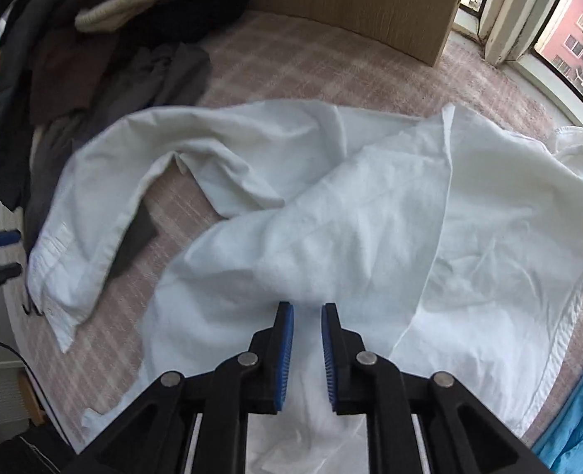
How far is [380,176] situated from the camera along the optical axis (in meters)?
0.14

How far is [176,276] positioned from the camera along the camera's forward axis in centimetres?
15.9

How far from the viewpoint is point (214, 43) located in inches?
8.71

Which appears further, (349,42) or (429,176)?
(349,42)

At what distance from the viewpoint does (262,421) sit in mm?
133

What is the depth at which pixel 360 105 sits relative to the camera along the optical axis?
185mm

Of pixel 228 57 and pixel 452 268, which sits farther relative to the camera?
pixel 228 57

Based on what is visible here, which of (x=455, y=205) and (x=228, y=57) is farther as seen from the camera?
(x=228, y=57)

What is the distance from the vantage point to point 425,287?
140 mm

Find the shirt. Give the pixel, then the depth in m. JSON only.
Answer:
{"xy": [347, 224], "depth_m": 0.137}

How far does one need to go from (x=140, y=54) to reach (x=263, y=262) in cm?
26.6

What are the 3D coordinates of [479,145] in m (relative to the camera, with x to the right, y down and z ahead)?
(0.140, -0.070, 0.145)

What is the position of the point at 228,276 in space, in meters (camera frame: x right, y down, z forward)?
(-0.036, 0.022, 0.143)

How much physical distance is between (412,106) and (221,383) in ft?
0.74

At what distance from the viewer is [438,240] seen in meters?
0.14

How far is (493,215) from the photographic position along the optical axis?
14.3 centimetres

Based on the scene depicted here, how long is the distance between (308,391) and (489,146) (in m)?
0.21

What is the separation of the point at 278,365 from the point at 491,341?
0.15 metres

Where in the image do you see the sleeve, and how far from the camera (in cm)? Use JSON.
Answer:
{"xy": [111, 183], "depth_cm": 17.3}
